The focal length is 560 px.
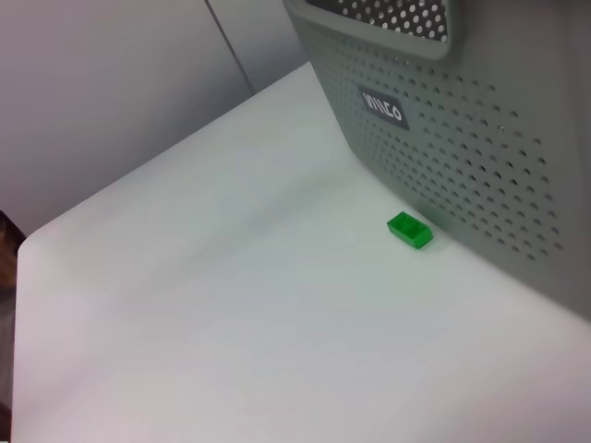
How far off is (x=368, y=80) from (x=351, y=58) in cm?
1.9

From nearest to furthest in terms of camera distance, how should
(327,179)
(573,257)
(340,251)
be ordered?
(573,257) → (340,251) → (327,179)

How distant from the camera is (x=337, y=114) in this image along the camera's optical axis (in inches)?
18.01

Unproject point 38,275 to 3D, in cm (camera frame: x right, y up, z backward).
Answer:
(-27.9, -5.4, -60.0)

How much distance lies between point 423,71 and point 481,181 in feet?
0.210

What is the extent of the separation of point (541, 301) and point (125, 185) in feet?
1.687

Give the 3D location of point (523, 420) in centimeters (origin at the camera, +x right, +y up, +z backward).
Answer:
(10.7, -9.4, -27.2)

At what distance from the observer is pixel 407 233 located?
1.266 feet

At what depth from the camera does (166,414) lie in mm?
374

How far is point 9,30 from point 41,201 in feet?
0.758

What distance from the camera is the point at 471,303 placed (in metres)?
0.336

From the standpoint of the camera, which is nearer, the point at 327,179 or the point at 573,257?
the point at 573,257

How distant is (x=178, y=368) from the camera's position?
15.84 inches

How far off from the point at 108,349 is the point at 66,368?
1.54 inches

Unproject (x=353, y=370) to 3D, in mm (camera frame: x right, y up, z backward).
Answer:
(31, -87, -335)

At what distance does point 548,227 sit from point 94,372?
1.137 feet

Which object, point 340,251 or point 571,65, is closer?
point 571,65

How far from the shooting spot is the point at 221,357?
392 millimetres

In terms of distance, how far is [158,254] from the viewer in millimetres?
532

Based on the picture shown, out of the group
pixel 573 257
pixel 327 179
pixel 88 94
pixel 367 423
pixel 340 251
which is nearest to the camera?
pixel 573 257

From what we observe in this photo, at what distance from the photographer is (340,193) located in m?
0.477

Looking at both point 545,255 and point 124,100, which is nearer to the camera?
point 545,255

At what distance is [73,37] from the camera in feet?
2.300
